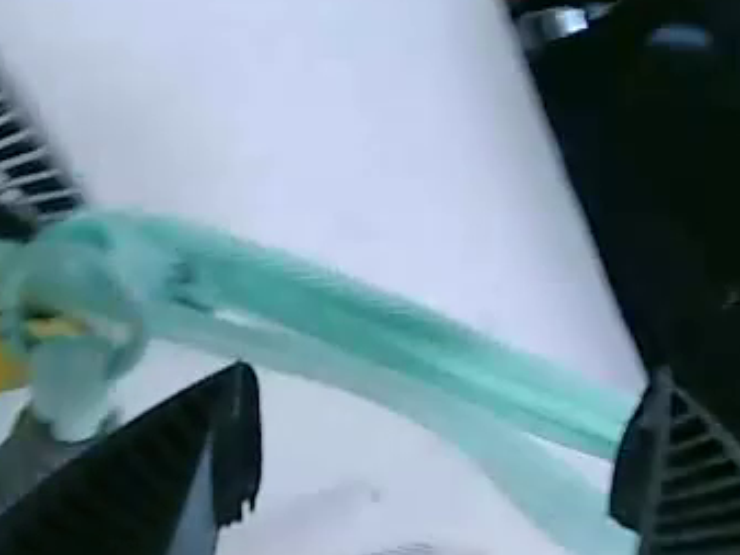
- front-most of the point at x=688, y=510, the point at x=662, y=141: point at x=688, y=510
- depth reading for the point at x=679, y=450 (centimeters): 11.7
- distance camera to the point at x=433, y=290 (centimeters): 47.3
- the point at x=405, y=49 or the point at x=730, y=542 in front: point at x=730, y=542
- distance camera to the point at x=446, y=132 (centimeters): 51.4
